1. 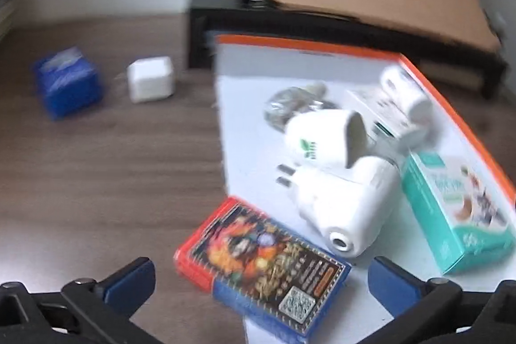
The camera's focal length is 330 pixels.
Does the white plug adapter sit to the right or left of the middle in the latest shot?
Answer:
right
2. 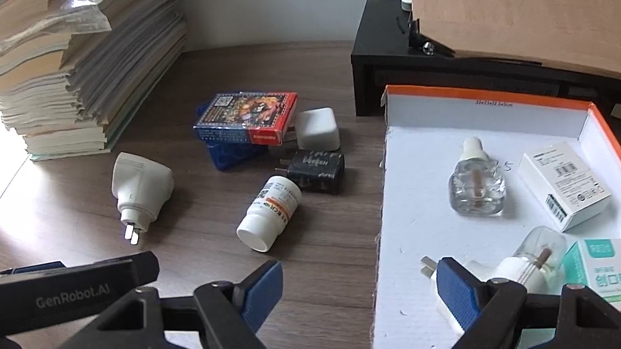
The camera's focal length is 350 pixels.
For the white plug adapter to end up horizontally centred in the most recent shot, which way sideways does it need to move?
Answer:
right
